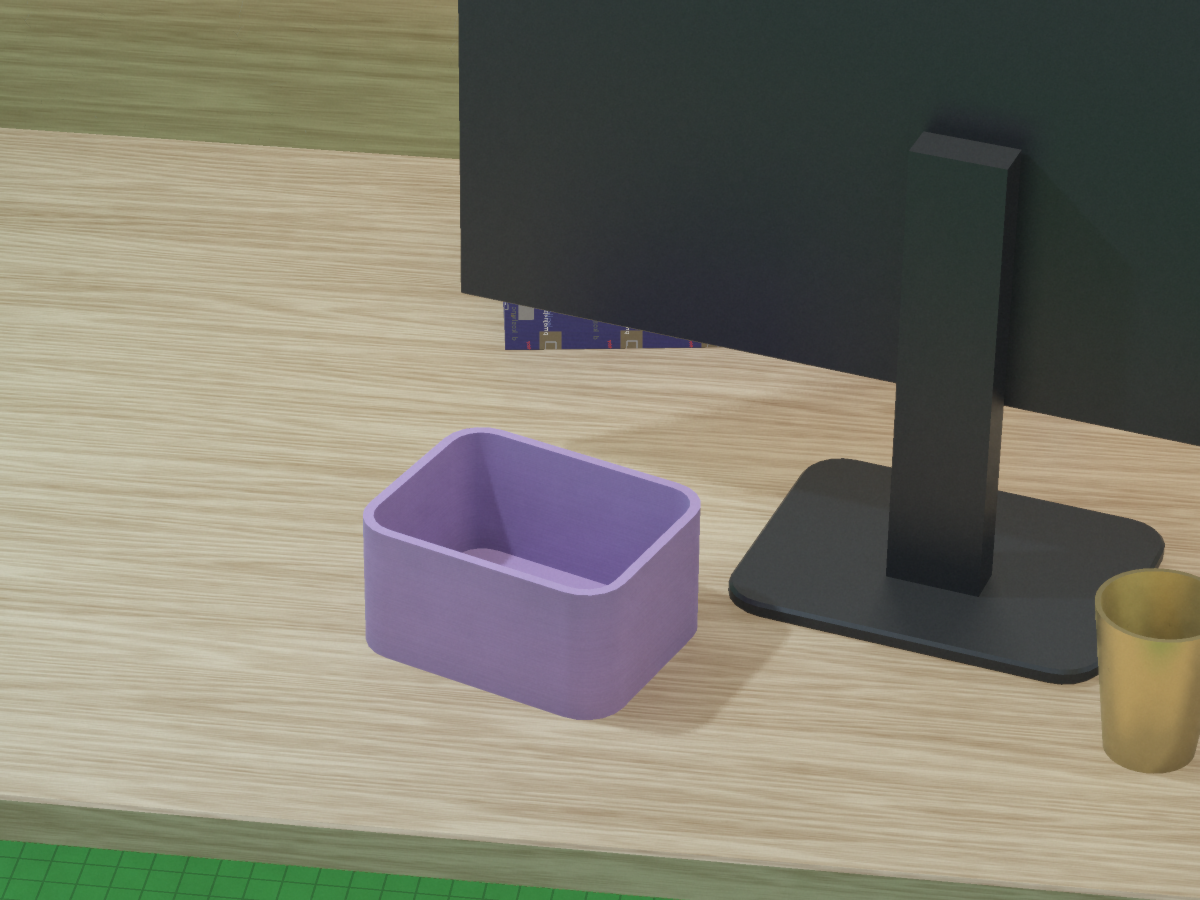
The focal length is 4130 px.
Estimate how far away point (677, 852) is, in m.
2.133
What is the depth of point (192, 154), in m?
2.799
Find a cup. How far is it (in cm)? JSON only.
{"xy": [1149, 668], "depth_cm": 215.3}
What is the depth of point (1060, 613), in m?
2.309
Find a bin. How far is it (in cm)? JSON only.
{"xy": [544, 537], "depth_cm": 235.0}
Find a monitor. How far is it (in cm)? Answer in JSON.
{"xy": [873, 252], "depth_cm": 227.1}
